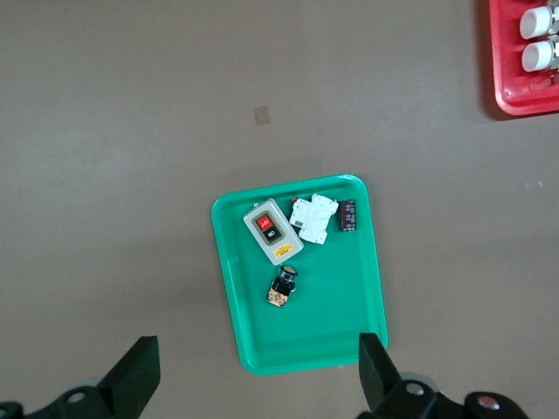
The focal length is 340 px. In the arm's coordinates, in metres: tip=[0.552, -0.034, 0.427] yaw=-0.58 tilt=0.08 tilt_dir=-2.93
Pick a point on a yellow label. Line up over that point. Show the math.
Yellow label: pixel (284, 249)
Going straight down, the gripper lands at: (289, 214)
Gap right in the picture ≈ -0.008 m
Gap up in the picture ≈ -0.051 m
Picture right, in the arm's axes = (cos(yaw), sin(yaw)) = (cos(-0.58), sin(-0.58)) = (0.836, -0.548)
Picture up, in the arm's axes = (-sin(yaw), cos(yaw)) = (0.548, 0.836)
Move = gap right * picture right + gap up * picture up = -0.008 * (0.836, -0.548) + (-0.051) * (0.548, 0.836) = (-0.035, -0.038) m
Goal = tip + move = (0.552, -0.034) + (-0.035, -0.038) = (0.517, -0.072) m
Distance to move = sqrt((-0.035)^2 + (-0.038)^2) = 0.052 m
Already lined up (within 0.02 m)? 0.052 >= 0.02, so no
